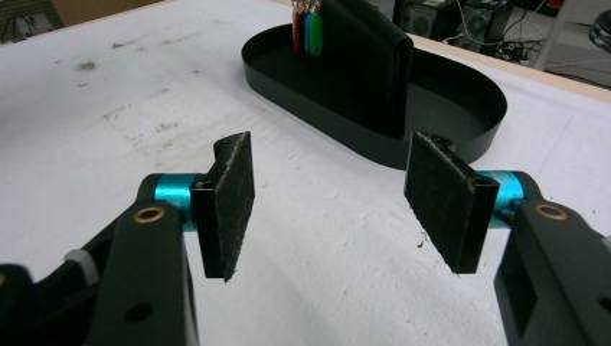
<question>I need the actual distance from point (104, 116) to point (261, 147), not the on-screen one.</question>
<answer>18.4 cm</answer>
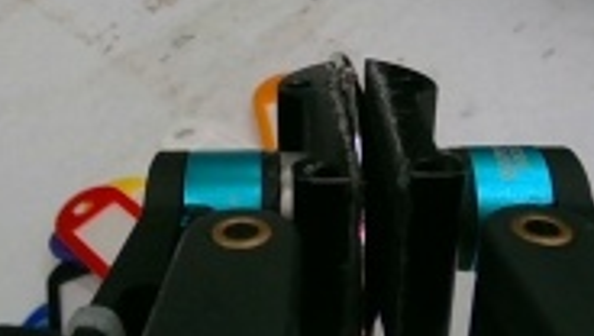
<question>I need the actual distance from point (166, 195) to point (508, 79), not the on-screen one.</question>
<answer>14.4 cm</answer>
